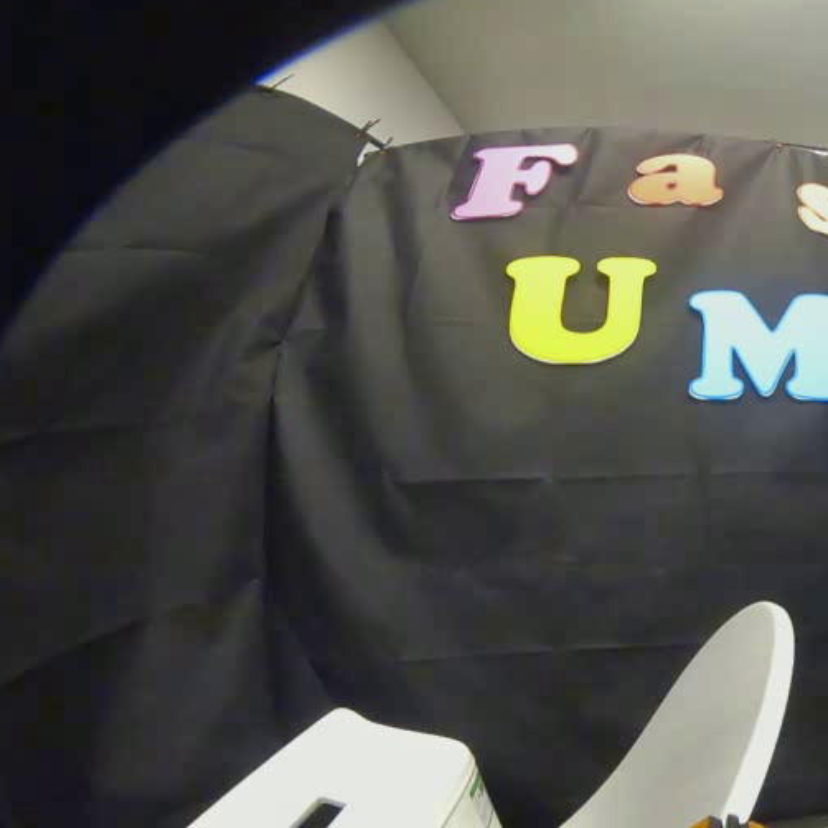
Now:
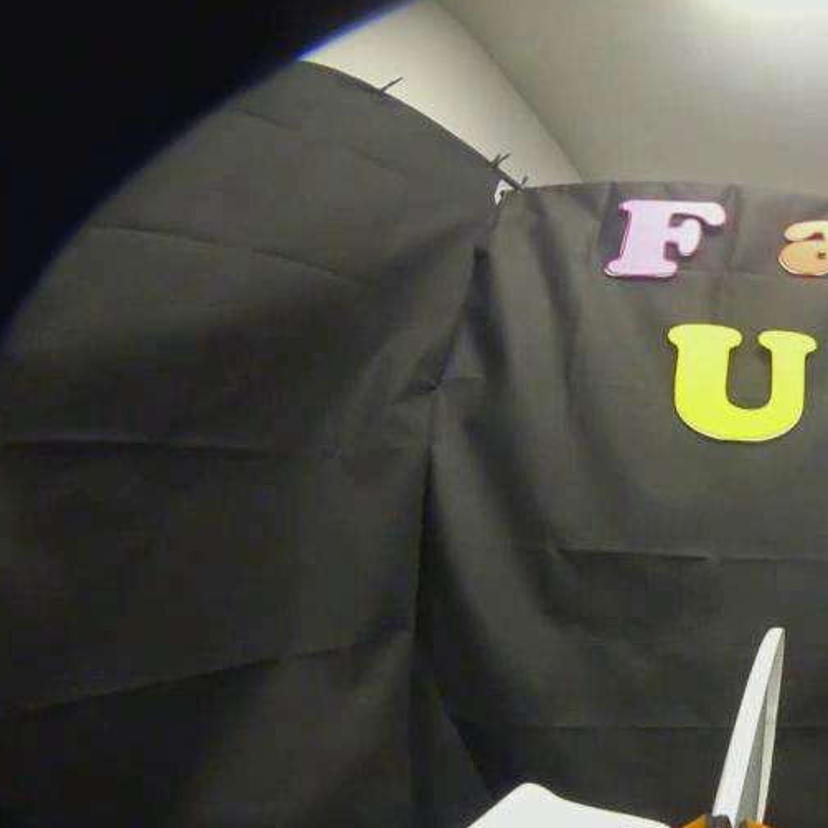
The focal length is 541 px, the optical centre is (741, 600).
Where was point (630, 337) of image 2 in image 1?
[469, 274]
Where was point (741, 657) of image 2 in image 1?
[581, 577]
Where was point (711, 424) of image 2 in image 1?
[546, 350]
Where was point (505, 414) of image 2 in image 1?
[345, 358]
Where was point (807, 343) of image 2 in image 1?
[646, 267]
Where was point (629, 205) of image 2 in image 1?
[483, 153]
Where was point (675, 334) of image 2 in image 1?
[513, 267]
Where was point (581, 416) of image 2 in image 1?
[416, 352]
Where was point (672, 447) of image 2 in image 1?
[506, 375]
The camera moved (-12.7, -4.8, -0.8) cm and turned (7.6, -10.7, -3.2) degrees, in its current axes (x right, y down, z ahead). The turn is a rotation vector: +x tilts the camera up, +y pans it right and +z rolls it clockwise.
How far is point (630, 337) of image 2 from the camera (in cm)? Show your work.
Match in image 1: (469, 274)
Lens distortion: too large to triangulate
Depth: about 106.6 cm
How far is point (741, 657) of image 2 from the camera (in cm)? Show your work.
Match in image 1: (581, 577)
Lens distortion: too large to triangulate
Depth: about 109.2 cm
